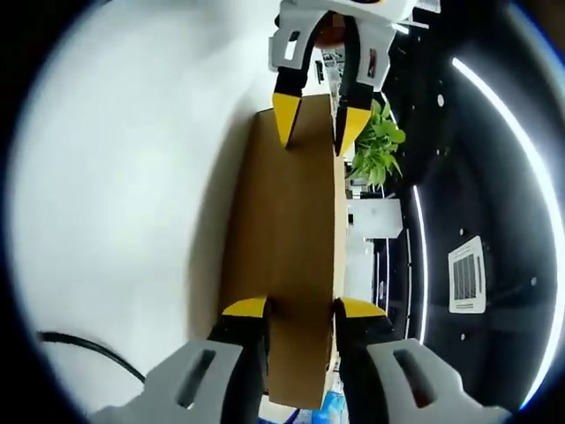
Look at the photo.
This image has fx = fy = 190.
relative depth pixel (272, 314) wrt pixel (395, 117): -4.2m
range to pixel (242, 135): 0.2m
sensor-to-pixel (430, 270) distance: 3.0m
